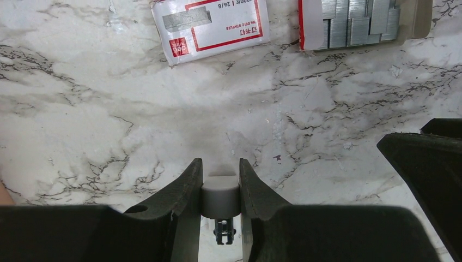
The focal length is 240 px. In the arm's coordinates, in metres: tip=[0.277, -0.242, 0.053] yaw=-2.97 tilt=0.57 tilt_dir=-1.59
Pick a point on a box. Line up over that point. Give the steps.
Box: pixel (209, 27)
Going straight down, the gripper lands at: (221, 163)
Error right in the image: about -0.005 m
Error up in the image: about 0.081 m
Image right, in the arm's axes = (cos(yaw), sin(yaw)) = (cos(-2.97), sin(-2.97)) = (-0.985, -0.171)
Image up, in the arm's axes = (-sin(yaw), cos(yaw)) = (0.171, -0.985)
Move = error right * image right + error up * image up = -0.005 * (-0.985, -0.171) + 0.081 * (0.171, -0.985) = (0.019, -0.079) m
New position = tip + move = (0.277, -0.242) + (0.019, -0.079) = (0.296, -0.321) m
Distance to move = sqrt(0.019^2 + (-0.079)^2) = 0.081 m
Lined up before moving (within 0.02 m)? 0.081 >= 0.02, so no
